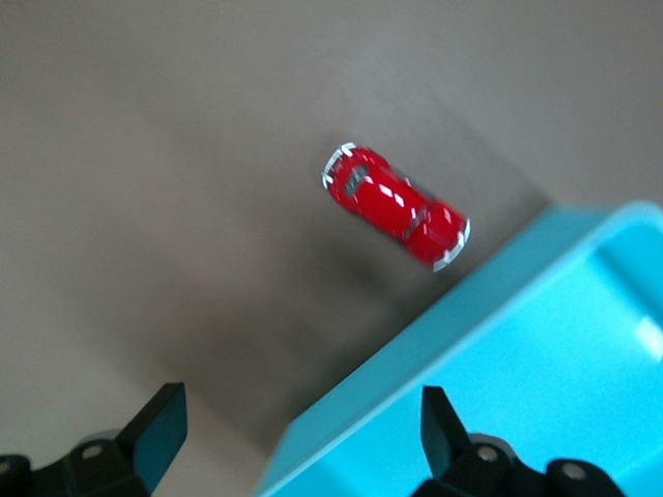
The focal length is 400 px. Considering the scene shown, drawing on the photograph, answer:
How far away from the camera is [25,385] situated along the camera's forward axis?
393 millimetres

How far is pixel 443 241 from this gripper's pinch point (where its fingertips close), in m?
0.175

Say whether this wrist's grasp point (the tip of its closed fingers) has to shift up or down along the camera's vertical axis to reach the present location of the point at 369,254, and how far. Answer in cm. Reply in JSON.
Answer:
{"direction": "up", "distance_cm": 5.6}

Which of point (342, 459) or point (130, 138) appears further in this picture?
point (342, 459)

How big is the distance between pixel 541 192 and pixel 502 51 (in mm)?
106

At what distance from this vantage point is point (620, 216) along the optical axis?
180 mm

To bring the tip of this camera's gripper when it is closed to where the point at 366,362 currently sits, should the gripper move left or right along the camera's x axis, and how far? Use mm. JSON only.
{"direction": "right", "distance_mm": 37}

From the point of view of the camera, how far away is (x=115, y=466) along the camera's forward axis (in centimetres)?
10.1

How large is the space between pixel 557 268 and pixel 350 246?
0.559ft

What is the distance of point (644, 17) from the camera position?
27.0 centimetres

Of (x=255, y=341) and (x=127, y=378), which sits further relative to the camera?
(x=127, y=378)

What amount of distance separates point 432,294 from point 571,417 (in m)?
0.162

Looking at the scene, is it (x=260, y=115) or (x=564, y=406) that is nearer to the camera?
(x=260, y=115)

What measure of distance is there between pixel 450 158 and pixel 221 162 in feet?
0.592

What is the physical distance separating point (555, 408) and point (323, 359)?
20.2 centimetres

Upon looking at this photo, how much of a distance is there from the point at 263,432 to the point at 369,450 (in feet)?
0.327

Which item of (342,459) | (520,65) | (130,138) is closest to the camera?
(520,65)

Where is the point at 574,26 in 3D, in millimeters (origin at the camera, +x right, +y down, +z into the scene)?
(167, -155, 275)

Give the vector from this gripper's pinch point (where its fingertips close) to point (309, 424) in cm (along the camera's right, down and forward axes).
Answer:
(-0.8, 7.4, 14.4)

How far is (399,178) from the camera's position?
30.3 cm

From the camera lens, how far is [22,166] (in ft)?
1.124

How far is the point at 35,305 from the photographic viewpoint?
14.63 inches

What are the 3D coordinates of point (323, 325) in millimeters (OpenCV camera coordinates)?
(-9, 65, 344)

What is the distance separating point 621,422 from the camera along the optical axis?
335 millimetres

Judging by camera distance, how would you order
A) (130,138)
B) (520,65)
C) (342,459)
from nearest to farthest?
(520,65), (130,138), (342,459)

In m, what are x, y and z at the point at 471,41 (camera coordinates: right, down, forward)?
(0.099, -0.149, 0.285)

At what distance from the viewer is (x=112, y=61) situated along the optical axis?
0.315 m
